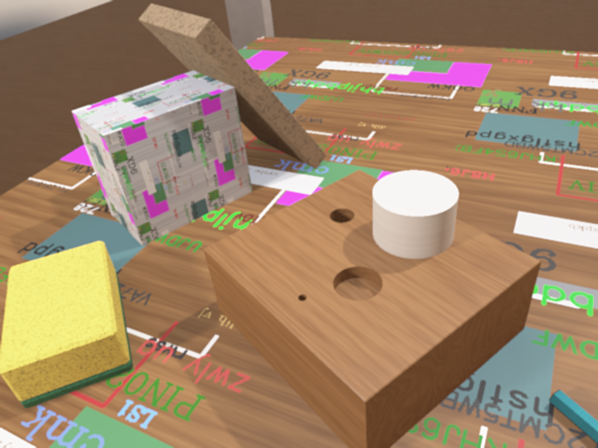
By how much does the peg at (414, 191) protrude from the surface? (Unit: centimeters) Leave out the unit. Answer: 2.9
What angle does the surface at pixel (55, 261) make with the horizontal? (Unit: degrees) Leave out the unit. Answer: 0
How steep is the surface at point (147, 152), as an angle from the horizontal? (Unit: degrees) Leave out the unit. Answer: 90
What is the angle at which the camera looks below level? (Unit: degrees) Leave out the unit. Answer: 36
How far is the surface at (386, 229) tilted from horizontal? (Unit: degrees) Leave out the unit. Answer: 90
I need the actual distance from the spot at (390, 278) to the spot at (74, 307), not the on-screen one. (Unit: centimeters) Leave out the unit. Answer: 18.3
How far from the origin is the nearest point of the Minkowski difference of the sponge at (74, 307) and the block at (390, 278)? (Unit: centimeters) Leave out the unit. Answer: 5.9
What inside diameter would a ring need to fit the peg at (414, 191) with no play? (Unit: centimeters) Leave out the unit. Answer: 4.6
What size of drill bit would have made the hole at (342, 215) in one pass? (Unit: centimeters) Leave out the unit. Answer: 1.6
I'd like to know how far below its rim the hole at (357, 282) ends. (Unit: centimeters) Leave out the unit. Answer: 0.8
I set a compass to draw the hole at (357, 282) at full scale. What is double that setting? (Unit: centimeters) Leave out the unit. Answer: 2.6
